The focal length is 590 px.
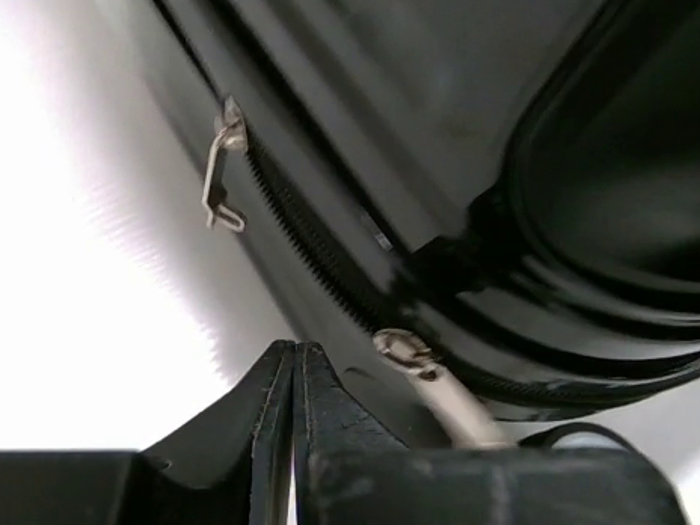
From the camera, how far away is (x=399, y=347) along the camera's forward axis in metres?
0.14

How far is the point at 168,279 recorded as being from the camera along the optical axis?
0.833ft

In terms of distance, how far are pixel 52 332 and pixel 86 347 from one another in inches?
0.62

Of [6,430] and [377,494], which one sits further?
[6,430]

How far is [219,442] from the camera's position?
0.08 metres

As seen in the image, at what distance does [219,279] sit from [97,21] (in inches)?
6.57

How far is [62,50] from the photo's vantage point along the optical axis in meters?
0.30

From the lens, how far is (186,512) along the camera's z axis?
43 millimetres

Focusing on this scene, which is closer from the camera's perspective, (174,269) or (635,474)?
(635,474)

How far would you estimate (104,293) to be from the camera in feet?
0.81

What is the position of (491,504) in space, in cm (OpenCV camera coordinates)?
(0.8, 1.3, 3.1)

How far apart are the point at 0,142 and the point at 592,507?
303mm

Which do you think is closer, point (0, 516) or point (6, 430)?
point (0, 516)

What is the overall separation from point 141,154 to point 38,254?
6.7cm

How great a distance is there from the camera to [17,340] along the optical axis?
0.23m

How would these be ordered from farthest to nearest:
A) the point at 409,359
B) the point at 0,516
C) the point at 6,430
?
the point at 6,430
the point at 409,359
the point at 0,516

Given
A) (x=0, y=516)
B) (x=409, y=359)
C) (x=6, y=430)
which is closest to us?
(x=0, y=516)

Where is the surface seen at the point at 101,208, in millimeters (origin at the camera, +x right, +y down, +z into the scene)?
(-113, -24, 262)

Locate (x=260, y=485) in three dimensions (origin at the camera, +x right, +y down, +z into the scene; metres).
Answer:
(-0.013, 0.031, 0.080)

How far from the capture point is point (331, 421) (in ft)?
0.29

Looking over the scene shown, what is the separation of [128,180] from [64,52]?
0.09 metres

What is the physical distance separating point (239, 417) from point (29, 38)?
0.953ft

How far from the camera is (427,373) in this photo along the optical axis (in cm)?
13.8
